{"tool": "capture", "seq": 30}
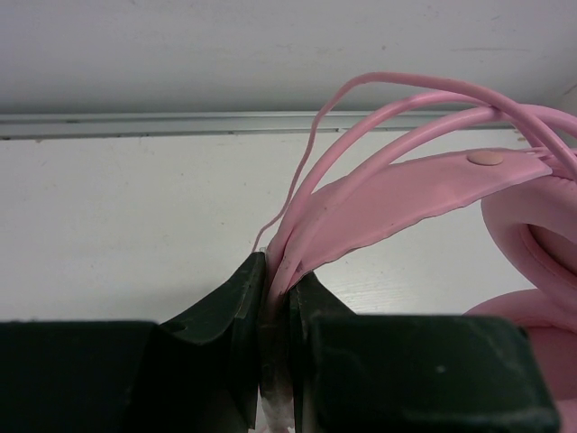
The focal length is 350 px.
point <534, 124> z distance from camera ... 12 cm
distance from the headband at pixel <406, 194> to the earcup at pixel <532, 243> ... 10 cm
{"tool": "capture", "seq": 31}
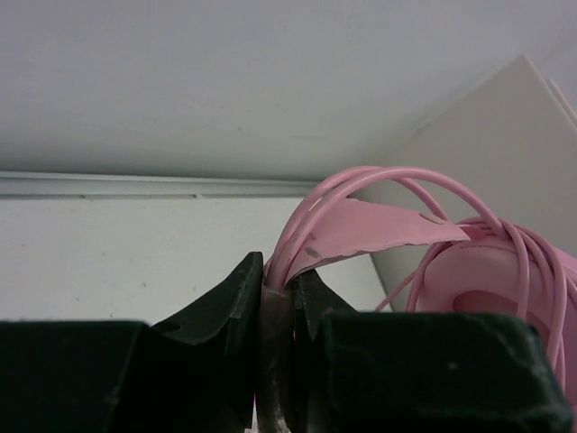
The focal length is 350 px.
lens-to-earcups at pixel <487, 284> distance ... 19 cm
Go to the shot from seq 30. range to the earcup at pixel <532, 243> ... 17 cm
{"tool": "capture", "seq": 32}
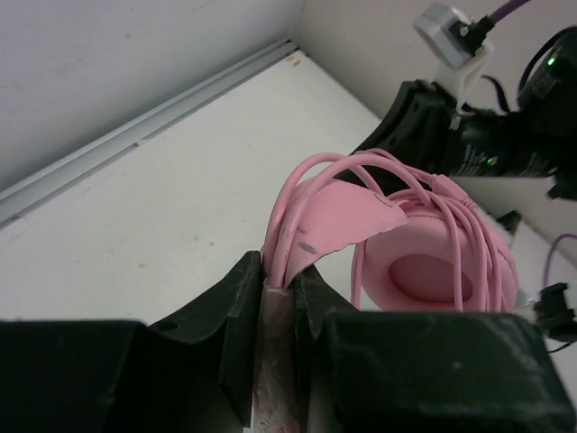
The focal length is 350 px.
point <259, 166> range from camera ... 67 cm
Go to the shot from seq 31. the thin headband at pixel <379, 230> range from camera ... 14 cm
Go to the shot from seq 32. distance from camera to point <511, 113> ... 29 cm
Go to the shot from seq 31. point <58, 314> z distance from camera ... 50 cm
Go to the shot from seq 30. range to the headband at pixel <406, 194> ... 11 cm
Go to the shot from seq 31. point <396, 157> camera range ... 100 cm
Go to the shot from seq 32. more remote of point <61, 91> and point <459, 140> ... point <61, 91>
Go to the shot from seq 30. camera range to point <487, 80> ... 71 cm
